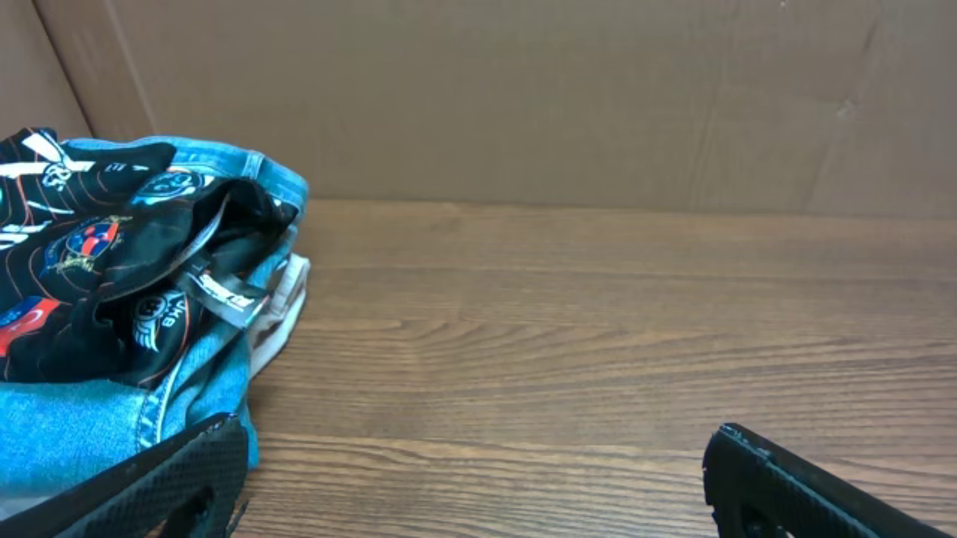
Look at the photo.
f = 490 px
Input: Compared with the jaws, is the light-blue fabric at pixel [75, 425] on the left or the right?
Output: Left, no doubt.
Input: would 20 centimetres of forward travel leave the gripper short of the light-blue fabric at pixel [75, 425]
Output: No.
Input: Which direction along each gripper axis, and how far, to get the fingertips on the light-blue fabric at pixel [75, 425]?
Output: The gripper should go 18.2 centimetres to the left, 8.6 centimetres down and 9.3 centimetres forward.
